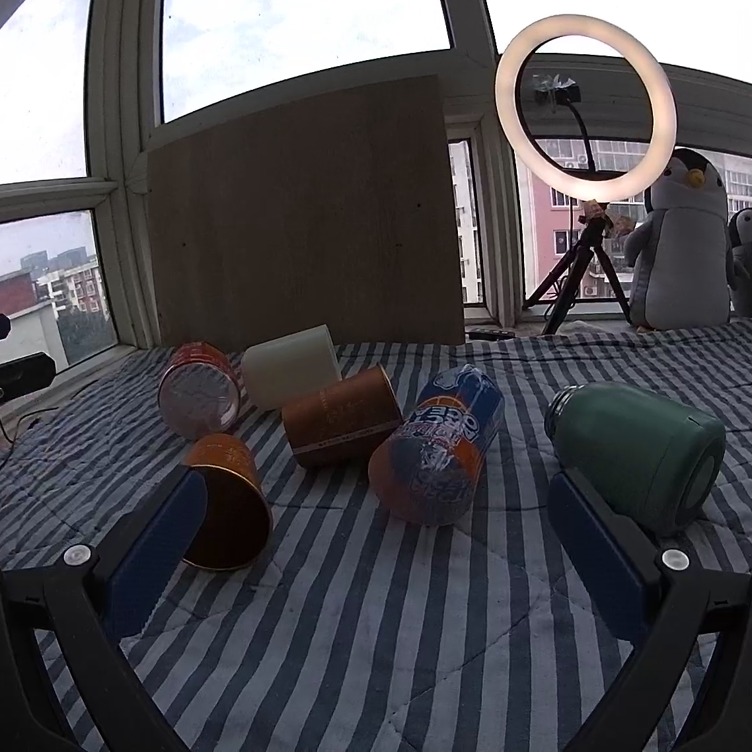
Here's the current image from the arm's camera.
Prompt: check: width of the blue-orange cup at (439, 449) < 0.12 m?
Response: Yes

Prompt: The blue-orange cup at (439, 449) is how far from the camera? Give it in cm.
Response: Around 21.6 cm

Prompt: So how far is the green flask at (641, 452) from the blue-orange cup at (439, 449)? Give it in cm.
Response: Around 11.4 cm

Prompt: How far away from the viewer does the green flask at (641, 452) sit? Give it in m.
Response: Around 0.182 m

